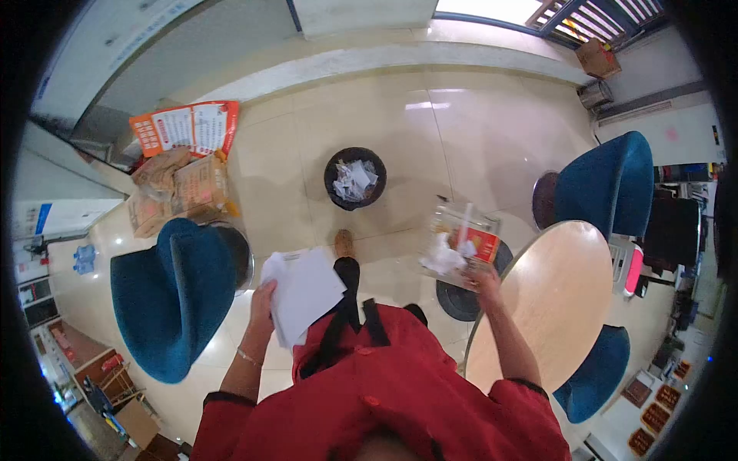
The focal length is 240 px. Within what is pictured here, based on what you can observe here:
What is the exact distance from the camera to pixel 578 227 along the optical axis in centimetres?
57.1

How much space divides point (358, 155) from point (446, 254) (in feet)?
2.26

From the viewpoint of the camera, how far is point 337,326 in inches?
18.40

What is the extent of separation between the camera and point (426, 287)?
1376mm

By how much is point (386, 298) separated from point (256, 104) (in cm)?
135.9

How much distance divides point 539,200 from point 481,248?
1131 millimetres

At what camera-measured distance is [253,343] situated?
36.4 cm

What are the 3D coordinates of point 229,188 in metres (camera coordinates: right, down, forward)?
(-0.860, -0.218, 1.219)

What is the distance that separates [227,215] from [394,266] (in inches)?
38.73

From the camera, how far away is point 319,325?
46.7cm

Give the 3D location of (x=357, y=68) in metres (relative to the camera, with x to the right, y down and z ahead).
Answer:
(-0.087, -0.867, 1.103)

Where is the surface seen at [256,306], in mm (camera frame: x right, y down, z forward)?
(-229, 161, 404)

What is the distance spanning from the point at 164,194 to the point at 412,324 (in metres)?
1.50

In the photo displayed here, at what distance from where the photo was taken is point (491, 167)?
124.7cm

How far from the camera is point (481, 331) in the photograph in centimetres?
56.7

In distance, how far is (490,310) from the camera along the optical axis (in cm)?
43.5

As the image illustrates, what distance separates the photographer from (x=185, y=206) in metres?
0.99

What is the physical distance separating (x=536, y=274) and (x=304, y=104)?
1.39 meters
